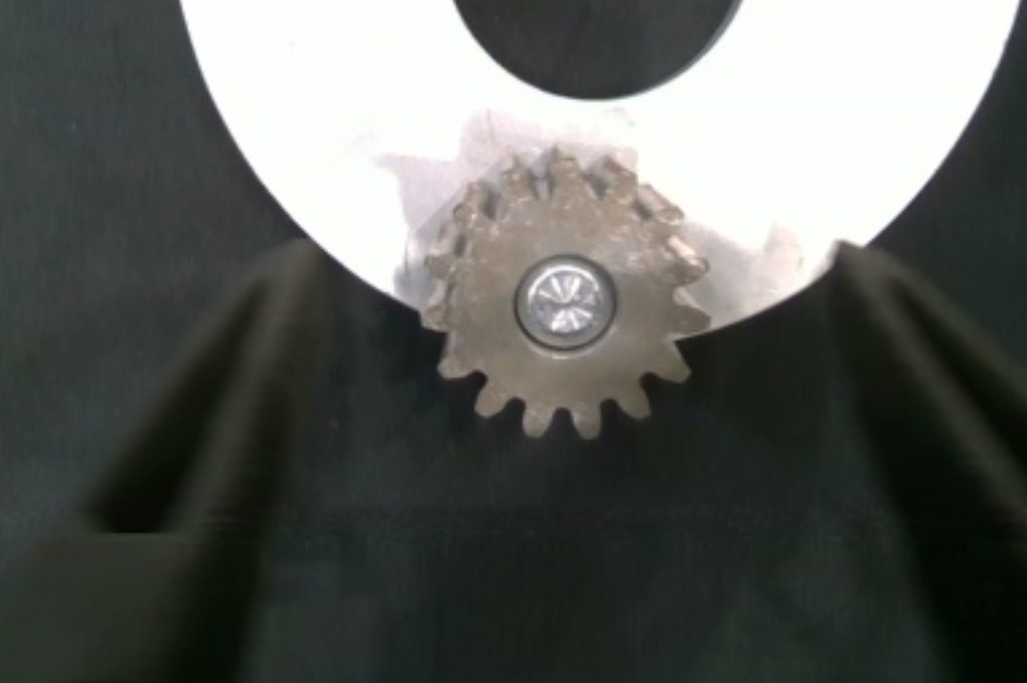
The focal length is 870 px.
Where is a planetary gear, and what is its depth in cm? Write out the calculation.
Location: (561, 322)
Edge pixels: (560, 412), (572, 155)
Apparent span = √((572 − 560)² + (412 − 155)²) = 257 px
Real span ≈ 3.6 cm
Depth = focal length × real span / apparent span = 870 × 3.6 / 257 = 12.2 cm
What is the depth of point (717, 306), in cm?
15.3
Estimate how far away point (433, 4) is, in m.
0.141
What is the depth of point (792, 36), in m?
0.142
